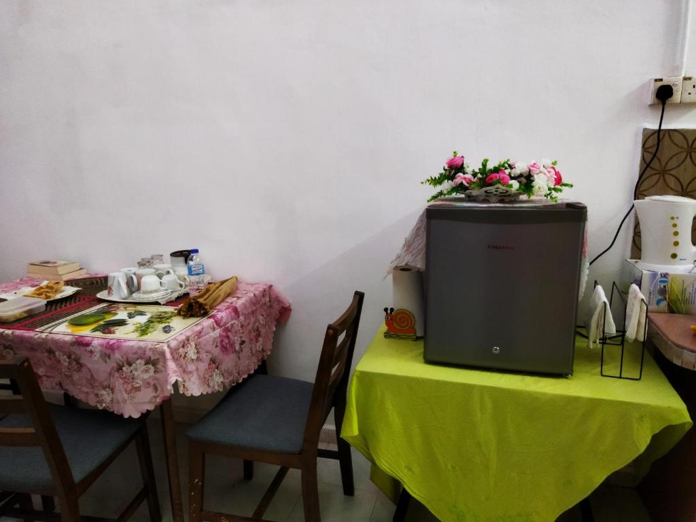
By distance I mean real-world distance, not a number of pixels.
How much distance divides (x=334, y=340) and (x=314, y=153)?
35.2 inches

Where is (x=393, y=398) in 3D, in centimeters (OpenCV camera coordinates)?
(13, 39, 128)

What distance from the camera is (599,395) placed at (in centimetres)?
114

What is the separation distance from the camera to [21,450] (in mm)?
1326

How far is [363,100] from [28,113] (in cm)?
158

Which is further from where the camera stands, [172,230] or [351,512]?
[172,230]

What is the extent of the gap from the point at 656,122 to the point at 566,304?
820 millimetres

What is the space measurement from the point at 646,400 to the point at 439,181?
2.57 ft

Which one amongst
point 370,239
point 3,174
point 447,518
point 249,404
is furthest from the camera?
point 3,174

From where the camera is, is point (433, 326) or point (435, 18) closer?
point (433, 326)

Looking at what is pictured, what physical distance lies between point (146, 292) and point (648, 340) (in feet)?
6.00

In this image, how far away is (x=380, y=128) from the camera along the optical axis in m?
1.75

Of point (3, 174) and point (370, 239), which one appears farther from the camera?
point (3, 174)

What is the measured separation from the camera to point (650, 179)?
1.55m

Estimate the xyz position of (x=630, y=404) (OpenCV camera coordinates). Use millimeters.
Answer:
(689, 351, 1112)

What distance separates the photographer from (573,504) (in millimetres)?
1148

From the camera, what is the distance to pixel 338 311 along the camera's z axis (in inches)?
76.5

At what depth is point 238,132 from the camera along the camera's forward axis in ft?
6.18

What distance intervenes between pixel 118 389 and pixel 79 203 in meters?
1.15

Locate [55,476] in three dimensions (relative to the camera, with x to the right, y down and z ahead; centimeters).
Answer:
(-77, 57, 121)

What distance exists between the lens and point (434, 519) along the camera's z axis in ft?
5.30

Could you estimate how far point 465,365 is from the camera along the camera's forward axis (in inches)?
50.8

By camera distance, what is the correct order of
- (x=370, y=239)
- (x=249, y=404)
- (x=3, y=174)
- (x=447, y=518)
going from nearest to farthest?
(x=447, y=518) → (x=249, y=404) → (x=370, y=239) → (x=3, y=174)
